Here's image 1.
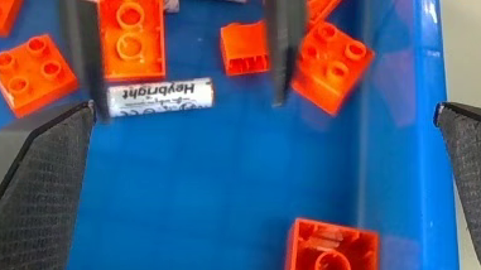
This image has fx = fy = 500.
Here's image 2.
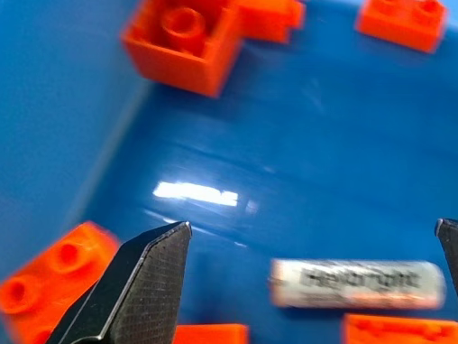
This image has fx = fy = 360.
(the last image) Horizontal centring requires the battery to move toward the left.
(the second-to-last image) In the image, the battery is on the left.
